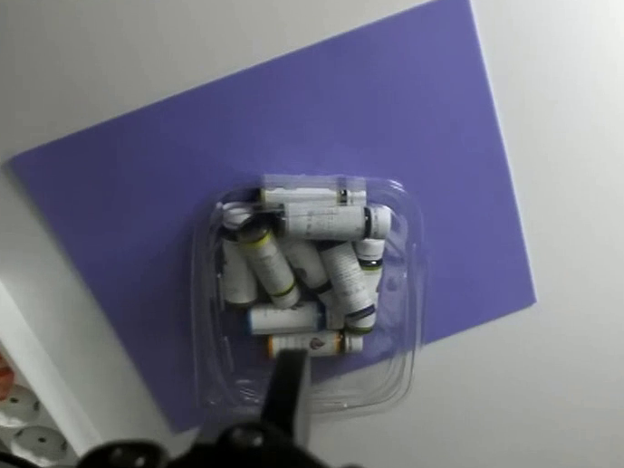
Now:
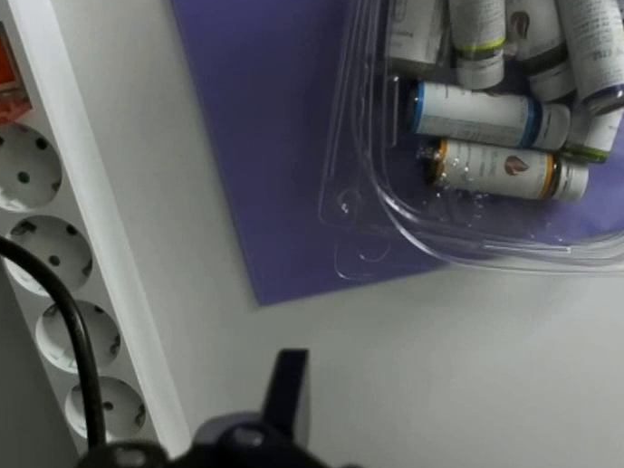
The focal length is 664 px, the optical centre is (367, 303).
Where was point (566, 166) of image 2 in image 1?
[348, 336]
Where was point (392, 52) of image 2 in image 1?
[227, 298]
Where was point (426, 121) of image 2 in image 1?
[255, 331]
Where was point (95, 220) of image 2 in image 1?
[64, 418]
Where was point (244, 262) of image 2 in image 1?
[163, 412]
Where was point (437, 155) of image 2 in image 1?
[267, 344]
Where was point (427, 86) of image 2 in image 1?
[252, 311]
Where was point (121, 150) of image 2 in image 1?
[71, 366]
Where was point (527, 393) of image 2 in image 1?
[362, 450]
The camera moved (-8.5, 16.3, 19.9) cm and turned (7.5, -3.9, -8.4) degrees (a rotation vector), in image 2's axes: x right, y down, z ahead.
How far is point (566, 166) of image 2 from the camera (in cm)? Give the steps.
Same point in image 1: (348, 336)
Lens distortion: small
Without the rotation = (348, 336) rotated by (-7.5, 3.9, 8.4) degrees = (382, 424)
Shift in y = 424 − 166 = 258 px
Pixels from centre = 424 − 303 = 121 px
Depth = (focal length × move down − pixels from centre × move ahead) / shift = (664 × 16.3 − 121 × 19.9) / 258 = (10823.2 − 2407.9) / 258 = 8415.3 / 258 = 32.6 cm
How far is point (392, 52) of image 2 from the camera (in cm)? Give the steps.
Same point in image 1: (227, 298)
Lens distortion: small
Without the rotation = (227, 298) rotated by (-7.5, 3.9, 8.4) degrees = (269, 368)
Shift in y = 368 − 52 = 316 px
Pixels from centre = 368 − 303 = 65 px
Depth = (focal length × move down − pixels from centre × move ahead) / shift = (664 × 16.3 − 65 × 19.9) / 316 = (10823.2 − 1293.5) / 316 = 9529.7 / 316 = 30.2 cm
